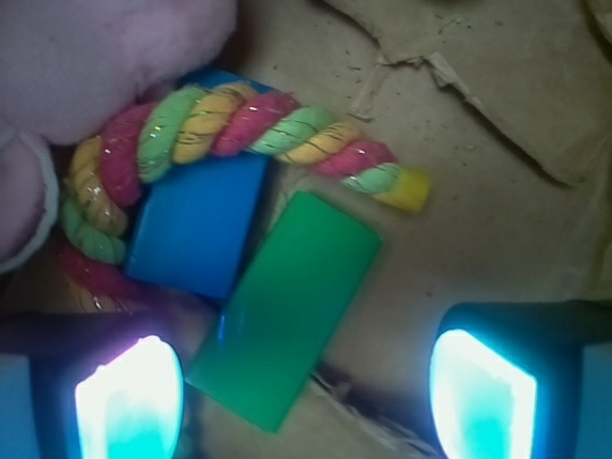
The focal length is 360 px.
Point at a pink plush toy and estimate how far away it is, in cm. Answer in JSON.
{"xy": [82, 33], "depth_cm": 7.8}
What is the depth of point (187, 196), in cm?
10.5
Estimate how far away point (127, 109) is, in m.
0.092
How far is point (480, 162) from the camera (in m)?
0.132
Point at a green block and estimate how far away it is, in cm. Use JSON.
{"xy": [254, 363], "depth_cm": 10.2}
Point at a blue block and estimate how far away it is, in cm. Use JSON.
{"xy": [187, 244], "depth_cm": 10.5}
